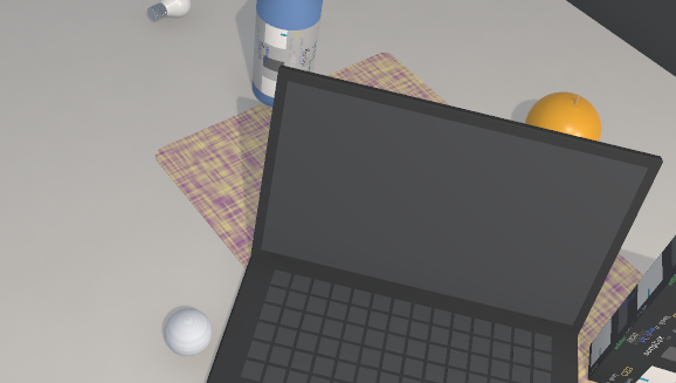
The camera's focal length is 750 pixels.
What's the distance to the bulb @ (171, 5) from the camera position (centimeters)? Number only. 90.8
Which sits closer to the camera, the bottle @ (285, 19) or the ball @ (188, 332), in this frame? ball
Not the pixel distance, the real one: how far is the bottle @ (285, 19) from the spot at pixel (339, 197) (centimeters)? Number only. 21.3
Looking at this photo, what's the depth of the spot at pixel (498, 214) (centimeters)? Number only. 64.0
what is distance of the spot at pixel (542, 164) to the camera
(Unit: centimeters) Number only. 60.9
